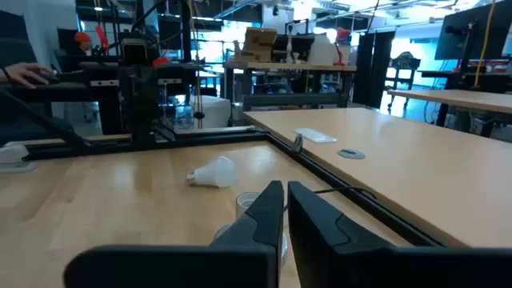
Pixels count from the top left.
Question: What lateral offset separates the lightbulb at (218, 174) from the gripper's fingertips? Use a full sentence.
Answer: The arm's lateral step to align the jaws with the lightbulb at (218, 174) is 8.9cm to the left.

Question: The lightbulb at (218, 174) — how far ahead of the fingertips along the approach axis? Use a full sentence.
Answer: The forward distance from the fingertips along the approach axis to the lightbulb at (218, 174) is 35.4cm.

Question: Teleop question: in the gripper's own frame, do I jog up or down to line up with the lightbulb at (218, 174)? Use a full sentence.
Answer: To aim directly at the lightbulb at (218, 174), the end effector must shift, in its own frame, down.

